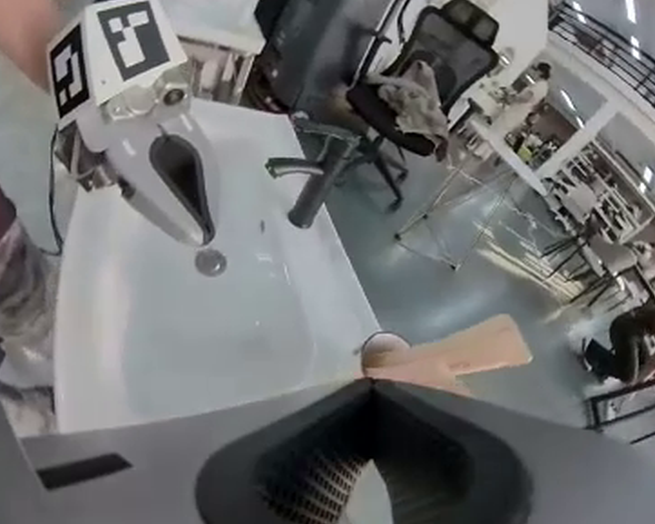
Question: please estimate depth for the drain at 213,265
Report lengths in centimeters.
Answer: The drain at 213,265 sits about 37.5 centimeters away.

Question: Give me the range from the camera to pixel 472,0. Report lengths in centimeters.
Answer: About 188.0 centimeters.

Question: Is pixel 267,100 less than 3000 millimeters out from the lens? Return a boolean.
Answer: true

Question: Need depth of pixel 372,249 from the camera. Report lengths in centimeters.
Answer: Roughly 129.6 centimeters.

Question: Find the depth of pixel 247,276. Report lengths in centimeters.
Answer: The depth is 38.9 centimeters.

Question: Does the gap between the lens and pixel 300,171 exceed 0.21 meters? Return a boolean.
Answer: true

